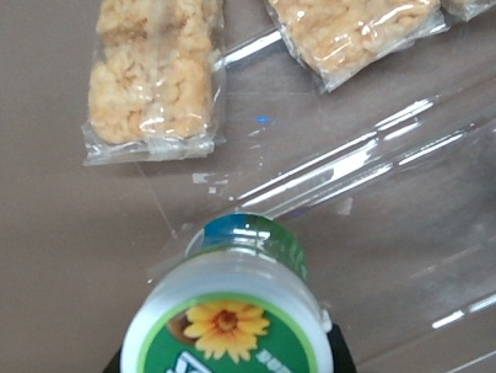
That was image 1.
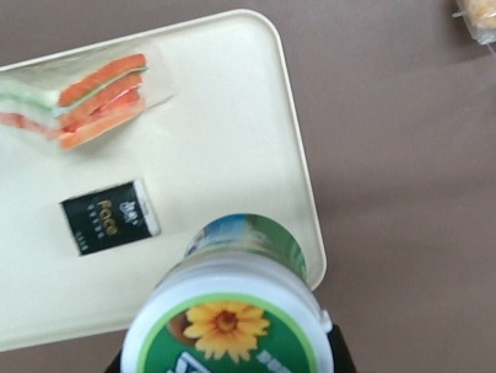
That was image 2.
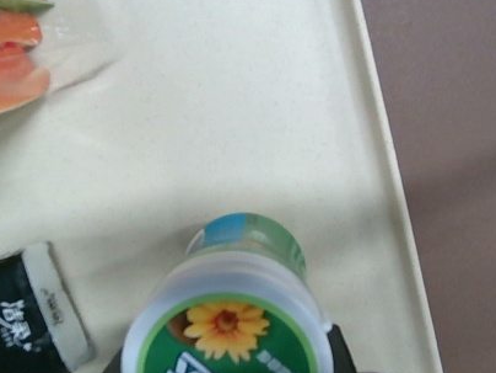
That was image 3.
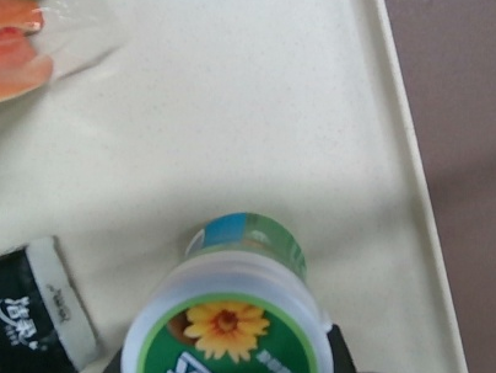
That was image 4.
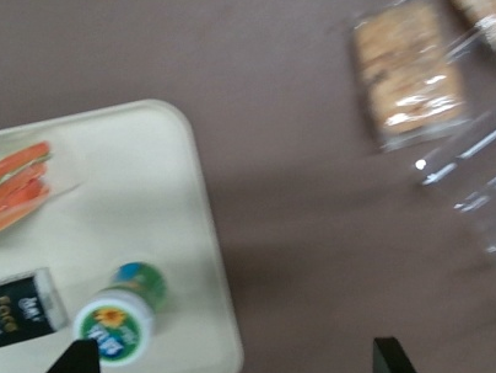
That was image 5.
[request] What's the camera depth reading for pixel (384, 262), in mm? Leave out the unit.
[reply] 423
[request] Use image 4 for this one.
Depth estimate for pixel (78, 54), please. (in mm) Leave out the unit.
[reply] 193
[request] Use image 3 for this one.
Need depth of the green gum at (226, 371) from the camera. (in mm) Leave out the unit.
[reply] 119
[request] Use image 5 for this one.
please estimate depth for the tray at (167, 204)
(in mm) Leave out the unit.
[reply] 416
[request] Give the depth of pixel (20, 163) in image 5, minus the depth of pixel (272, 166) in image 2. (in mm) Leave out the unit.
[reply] -61
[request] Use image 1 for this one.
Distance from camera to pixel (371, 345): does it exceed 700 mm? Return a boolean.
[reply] False
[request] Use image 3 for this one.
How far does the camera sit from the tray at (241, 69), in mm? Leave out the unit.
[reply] 200
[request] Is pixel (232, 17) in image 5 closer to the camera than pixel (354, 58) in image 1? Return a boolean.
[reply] False
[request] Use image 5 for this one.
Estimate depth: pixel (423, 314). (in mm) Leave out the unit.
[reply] 432
